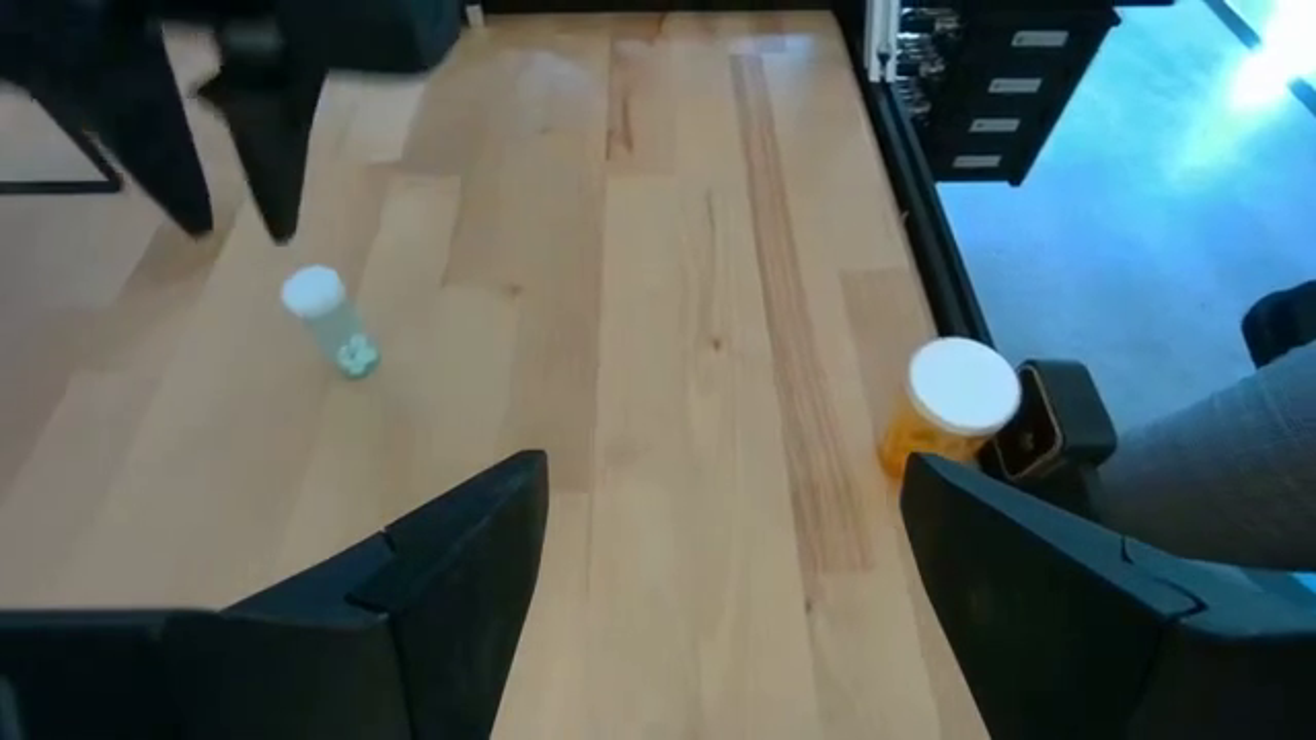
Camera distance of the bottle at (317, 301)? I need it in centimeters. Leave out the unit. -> 30.8
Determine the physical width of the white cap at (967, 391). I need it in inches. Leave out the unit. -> 1.8
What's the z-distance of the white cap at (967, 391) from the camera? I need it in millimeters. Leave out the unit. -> 274
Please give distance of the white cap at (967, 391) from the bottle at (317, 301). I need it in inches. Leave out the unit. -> 11.5
